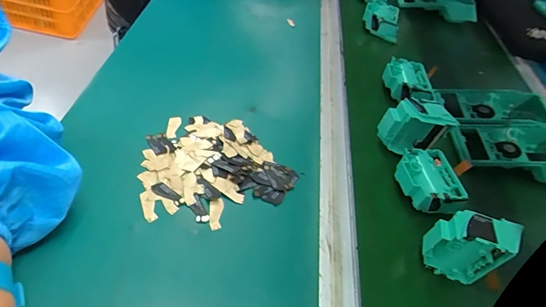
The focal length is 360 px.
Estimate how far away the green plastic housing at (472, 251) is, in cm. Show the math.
Endpoints: (421, 245), (520, 245)
True size: about 10.2 cm
Size in the image = 520 - 421 = 99 px
Depth = focal length * true size / size in the image = 360 * 10.2 / 99 = 37.1 cm
